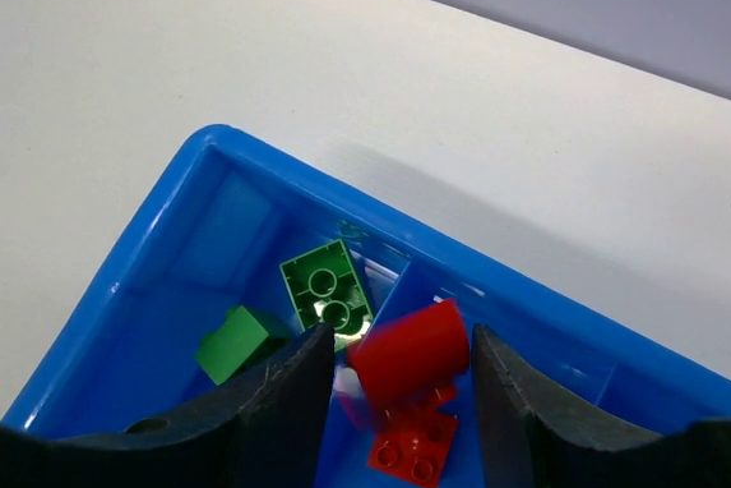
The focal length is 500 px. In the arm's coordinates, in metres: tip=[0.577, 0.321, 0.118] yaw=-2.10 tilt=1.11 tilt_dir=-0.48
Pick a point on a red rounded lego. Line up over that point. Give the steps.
Red rounded lego: pixel (406, 349)
Spot straight below the gripper: (403, 339)
Gap right in the image ≈ 0.001 m
Gap up in the image ≈ -0.003 m
Image right, in the arm's axes = (cos(yaw), sin(yaw)) = (cos(-2.10), sin(-2.10)) = (-0.505, -0.863)
Image up, in the arm's axes = (-sin(yaw), cos(yaw)) = (0.863, -0.505)
Move = gap right * image right + gap up * image up = 0.001 * (-0.505, -0.863) + (-0.003) * (0.863, -0.505) = (-0.003, 0.001) m
Target = tip + move = (0.577, 0.321) + (-0.003, 0.001) = (0.574, 0.322) m
Length of the move = sqrt((-0.003)^2 + 0.001^2) = 0.003 m
Already lined up (within 0.02 m)? 0.003 < 0.02, so yes
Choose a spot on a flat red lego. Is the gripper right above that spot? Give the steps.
Flat red lego: pixel (415, 447)
Spot straight below the gripper: (403, 339)
Gap right in the image ≈ -0.003 m
Gap up in the image ≈ -0.039 m
Image right, in the arm's axes = (cos(yaw), sin(yaw)) = (cos(-2.10), sin(-2.10)) = (-0.505, -0.863)
Image up, in the arm's axes = (-sin(yaw), cos(yaw)) = (0.863, -0.505)
Move = gap right * image right + gap up * image up = -0.003 * (-0.505, -0.863) + (-0.039) * (0.863, -0.505) = (-0.032, 0.022) m
Target = tip + move = (0.577, 0.321) + (-0.032, 0.022) = (0.545, 0.343) m
Length of the move = sqrt((-0.032)^2 + 0.022^2) = 0.039 m
Lined up (within 0.02 m)? 0.039 >= 0.02, so no
